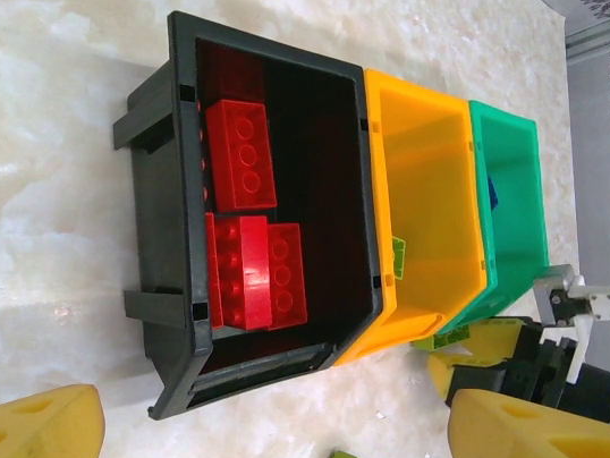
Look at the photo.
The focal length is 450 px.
**Question:** What's the left-right and up-down distance between where the gripper is pointing and the red lego located at (x=236, y=124) in mm? Reply in plain English.
**Answer:** To face the red lego located at (x=236, y=124) head-on, the hand should translate 22 mm left and 26 mm up.

**Question:** Tell me which way, left or right, the TCP should go for the black container located at (x=311, y=93). Reply in plain English.
**Answer:** With the gripper as reference, the black container located at (x=311, y=93) sits to the right.

**Question:** wrist view, how much up or down to line the jaws with the black container located at (x=311, y=93) in mm? Reply in plain English.
**Answer:** The vertical component of the black container located at (x=311, y=93)'s offset from the gripper axis, in the wrist image, is 40 mm up.

**Question:** Please report the distance between the lens and the black container located at (x=311, y=93). Give it in mm. Reply in plain English.
**Answer:** Looking through the camera, the black container located at (x=311, y=93) is about 249 mm away.

**Question:** In this picture, how far from the camera is the red lego located at (x=236, y=124) in mm? Reply in plain English.
**Answer:** The estimated depth of the red lego located at (x=236, y=124) from the camera is 242 mm.

**Question:** from the fingertips, is the orange-yellow bin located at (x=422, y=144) under 100 mm away
Yes or no?
**Answer:** No

